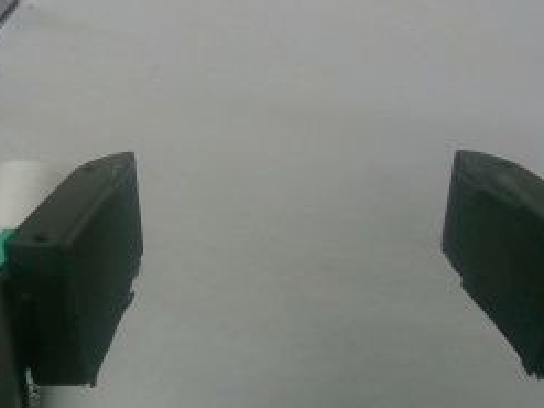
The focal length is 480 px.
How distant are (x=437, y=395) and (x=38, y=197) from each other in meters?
0.132

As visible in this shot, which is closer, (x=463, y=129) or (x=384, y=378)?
(x=384, y=378)

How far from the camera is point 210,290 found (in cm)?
15.3

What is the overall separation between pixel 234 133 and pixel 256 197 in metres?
0.030

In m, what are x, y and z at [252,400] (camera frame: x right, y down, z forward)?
(-0.006, 0.055, 0.136)

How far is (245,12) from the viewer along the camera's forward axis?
8.60 inches

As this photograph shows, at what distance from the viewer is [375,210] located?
161mm

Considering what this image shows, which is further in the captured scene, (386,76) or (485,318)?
(386,76)

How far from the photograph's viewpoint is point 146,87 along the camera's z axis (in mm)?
200

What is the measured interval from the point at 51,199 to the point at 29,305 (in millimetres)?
19

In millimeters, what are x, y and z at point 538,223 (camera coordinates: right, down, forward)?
(41, 3, 75)

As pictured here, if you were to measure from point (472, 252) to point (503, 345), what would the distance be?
0.060m

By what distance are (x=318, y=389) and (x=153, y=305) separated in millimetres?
57

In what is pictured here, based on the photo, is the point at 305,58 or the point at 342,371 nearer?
the point at 342,371

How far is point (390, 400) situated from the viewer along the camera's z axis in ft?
0.435

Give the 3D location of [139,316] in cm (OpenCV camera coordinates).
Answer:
(-4.2, 3.5, 15.1)

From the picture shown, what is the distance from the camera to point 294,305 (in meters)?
0.148

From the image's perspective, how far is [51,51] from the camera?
0.714 ft

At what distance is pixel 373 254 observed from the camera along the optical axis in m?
0.154

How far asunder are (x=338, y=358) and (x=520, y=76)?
0.129 metres

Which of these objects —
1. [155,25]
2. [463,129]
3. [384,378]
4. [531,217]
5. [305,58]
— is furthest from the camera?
[155,25]

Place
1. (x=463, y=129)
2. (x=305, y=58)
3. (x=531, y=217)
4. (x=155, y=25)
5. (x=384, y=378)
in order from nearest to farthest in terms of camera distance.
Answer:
(x=531, y=217)
(x=384, y=378)
(x=463, y=129)
(x=305, y=58)
(x=155, y=25)

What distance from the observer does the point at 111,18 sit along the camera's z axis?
226 mm
